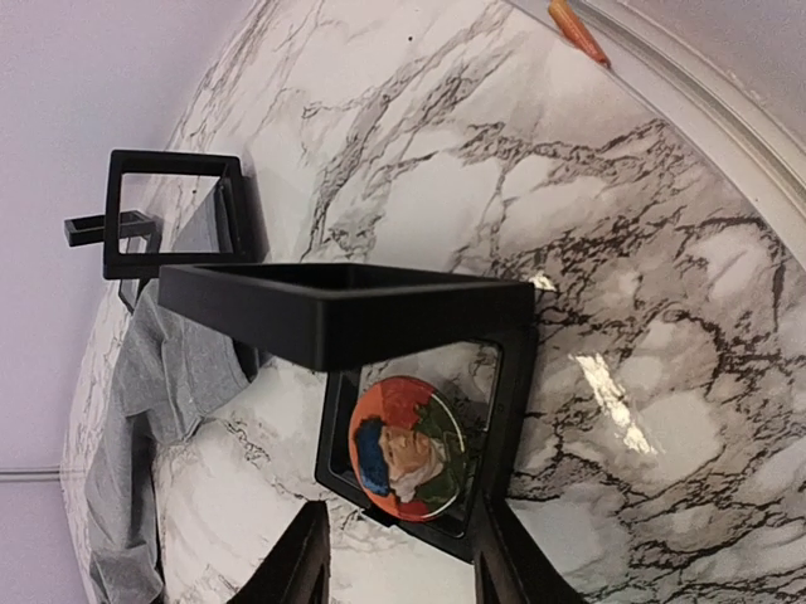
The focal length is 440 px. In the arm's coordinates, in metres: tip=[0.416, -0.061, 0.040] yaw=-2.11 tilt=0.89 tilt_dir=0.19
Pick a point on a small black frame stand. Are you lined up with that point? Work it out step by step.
Small black frame stand: pixel (334, 320)
Going straight down, the gripper lands at: (446, 498)
Gap right in the image ≈ 0.022 m, ignoring height (the point only appears left of the landing spot because of the viewpoint)
Gap up in the image ≈ 0.043 m
Image right, in the arm's axes = (cos(yaw), sin(yaw)) = (cos(-2.11), sin(-2.11)) = (-0.513, -0.858)
Image up, in the arm's axes = (-sin(yaw), cos(yaw)) = (0.858, -0.513)
Move = gap right * image right + gap up * image up = 0.022 * (-0.513, -0.858) + 0.043 * (0.858, -0.513) = (0.026, -0.041) m
Target = tip + move = (0.416, -0.061) + (0.026, -0.041) = (0.442, -0.102) m
Distance to move = sqrt(0.026^2 + (-0.041)^2) = 0.049 m
Lined up (within 0.02 m)? 0.049 >= 0.02, so no
